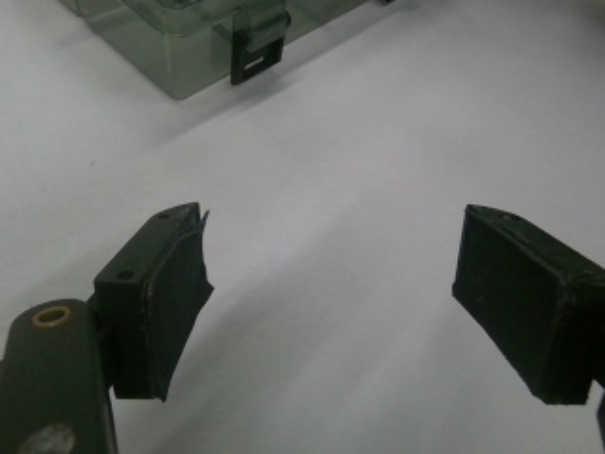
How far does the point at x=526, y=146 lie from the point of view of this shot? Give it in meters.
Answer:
0.198
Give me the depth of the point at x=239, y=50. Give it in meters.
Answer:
0.159
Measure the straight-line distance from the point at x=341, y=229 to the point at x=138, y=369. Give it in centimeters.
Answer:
9.7
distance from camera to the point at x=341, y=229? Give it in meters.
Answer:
0.152
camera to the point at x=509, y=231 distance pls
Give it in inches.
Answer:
3.2
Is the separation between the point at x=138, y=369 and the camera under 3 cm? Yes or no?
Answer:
No.
